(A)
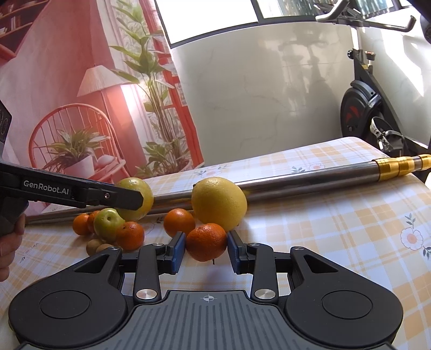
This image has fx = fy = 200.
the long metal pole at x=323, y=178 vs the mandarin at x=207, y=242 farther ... The long metal pole.
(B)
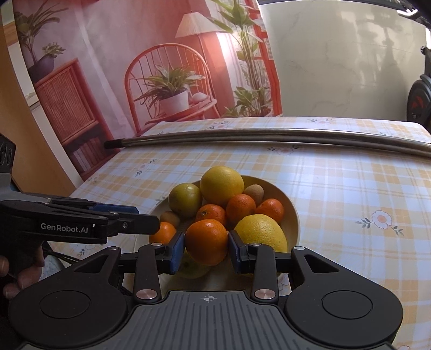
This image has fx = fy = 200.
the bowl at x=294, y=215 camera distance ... 20.2cm.
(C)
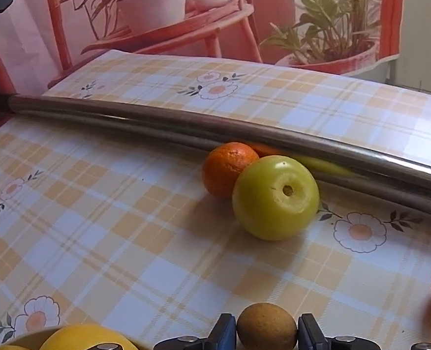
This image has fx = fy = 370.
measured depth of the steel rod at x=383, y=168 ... 19.9cm.
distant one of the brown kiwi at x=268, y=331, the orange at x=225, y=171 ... The orange.
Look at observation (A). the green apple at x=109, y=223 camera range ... 24.7cm.
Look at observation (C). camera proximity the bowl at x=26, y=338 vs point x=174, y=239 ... The bowl at x=26, y=338.
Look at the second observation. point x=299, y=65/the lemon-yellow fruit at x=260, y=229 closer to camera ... The lemon-yellow fruit at x=260, y=229.
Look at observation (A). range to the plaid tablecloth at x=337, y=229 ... 16.7cm.
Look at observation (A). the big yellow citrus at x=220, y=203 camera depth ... 19.6cm.
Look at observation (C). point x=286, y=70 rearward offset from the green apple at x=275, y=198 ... 20.4cm.
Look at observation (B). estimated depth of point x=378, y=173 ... 23.1cm.
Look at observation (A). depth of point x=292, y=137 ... 124.9cm.
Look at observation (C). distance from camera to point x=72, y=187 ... 30.4cm.
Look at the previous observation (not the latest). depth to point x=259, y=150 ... 38.1cm.
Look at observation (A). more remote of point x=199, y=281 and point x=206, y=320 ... Point x=199, y=281.
